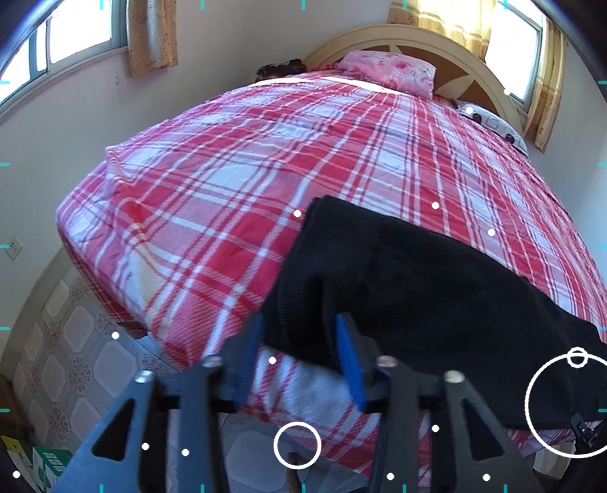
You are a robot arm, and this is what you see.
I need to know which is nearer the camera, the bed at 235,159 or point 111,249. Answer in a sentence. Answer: Point 111,249 is in front.
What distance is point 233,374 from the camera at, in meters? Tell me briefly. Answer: Approximately 0.070 m.
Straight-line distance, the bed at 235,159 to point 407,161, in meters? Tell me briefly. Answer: Around 0.264 m, point to point.
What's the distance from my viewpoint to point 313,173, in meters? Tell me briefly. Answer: 0.255 m from the camera.
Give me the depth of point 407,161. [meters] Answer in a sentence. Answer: That's 0.321 m.
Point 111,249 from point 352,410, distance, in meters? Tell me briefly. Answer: Approximately 0.253 m.
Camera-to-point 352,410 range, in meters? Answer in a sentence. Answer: I'd say 0.125 m.
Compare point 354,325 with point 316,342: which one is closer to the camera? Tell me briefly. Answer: Should be point 354,325.
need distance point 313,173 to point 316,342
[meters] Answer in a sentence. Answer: My estimate is 0.194 m.
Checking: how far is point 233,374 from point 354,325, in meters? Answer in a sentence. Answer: I get 0.058 m.
